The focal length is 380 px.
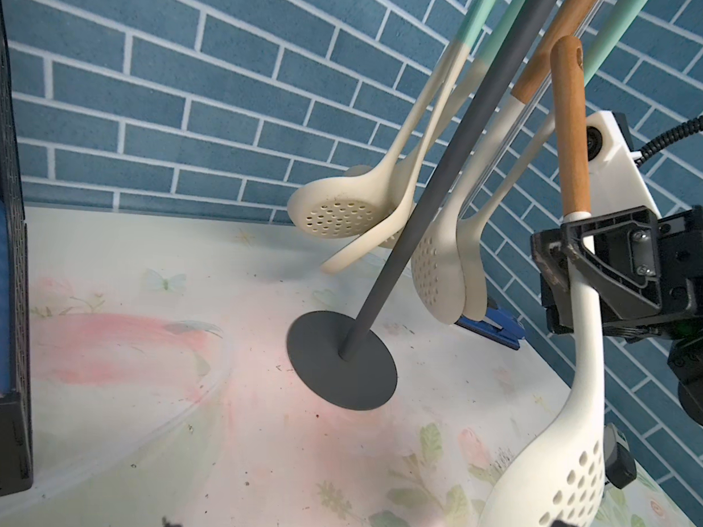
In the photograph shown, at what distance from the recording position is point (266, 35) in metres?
0.465

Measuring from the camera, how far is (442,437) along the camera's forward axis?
0.415 meters

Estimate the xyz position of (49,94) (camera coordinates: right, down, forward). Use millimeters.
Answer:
(-287, -147, 399)

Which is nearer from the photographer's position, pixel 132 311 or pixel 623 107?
pixel 132 311

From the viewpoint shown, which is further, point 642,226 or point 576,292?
point 576,292

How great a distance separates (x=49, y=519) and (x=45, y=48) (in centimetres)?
37.0

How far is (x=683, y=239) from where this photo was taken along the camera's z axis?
215 mm

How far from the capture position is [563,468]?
0.591 feet

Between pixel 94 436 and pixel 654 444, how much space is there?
78.0 cm

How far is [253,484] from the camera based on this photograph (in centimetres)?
29.2

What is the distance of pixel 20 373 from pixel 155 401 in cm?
10.8

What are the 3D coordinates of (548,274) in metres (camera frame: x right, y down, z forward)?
(0.125, 0.008, 0.239)

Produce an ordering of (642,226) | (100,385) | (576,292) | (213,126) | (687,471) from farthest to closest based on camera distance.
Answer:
(687,471)
(213,126)
(100,385)
(576,292)
(642,226)

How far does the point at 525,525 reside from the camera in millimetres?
176

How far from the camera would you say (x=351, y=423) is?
376mm

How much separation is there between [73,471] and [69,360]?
0.296 ft

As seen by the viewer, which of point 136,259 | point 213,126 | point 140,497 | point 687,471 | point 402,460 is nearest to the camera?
point 140,497

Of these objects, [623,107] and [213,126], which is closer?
[213,126]

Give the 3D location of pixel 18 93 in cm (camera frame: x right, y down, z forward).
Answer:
(-30.6, -14.3, 38.6)

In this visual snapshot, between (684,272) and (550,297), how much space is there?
0.231ft

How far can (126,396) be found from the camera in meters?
0.303

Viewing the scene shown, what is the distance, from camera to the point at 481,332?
0.621 m

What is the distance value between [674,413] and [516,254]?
1.187ft
